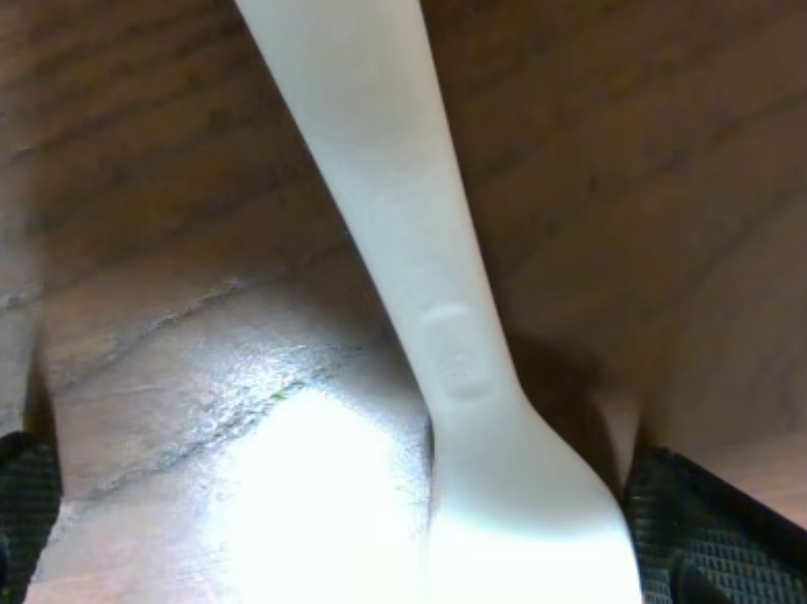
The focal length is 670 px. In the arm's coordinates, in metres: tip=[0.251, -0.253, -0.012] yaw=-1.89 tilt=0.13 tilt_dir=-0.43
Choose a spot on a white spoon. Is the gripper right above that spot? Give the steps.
White spoon: at (532, 559)
Going straight down, the gripper lands at: (334, 488)
Error right in the picture ~ 0.027 m
Error up in the picture ~ -0.005 m
Picture right, in the arm's axes = (cos(yaw), sin(yaw)) = (cos(-1.89), sin(-1.89)) = (-0.314, -0.949)
Picture up, in the arm's axes = (-sin(yaw), cos(yaw)) = (0.949, -0.314)
Move = error right * picture right + error up * picture up = 0.027 * (-0.314, -0.949) + (-0.005) * (0.949, -0.314) = (-0.013, -0.024) m
New position = tip + move = (0.251, -0.253) + (-0.013, -0.024) = (0.238, -0.277) m
Length of the move = sqrt((-0.013)**2 + (-0.024)**2) = 0.027 m
Lined up (within 0.02 m)? 0.027 >= 0.02, so no
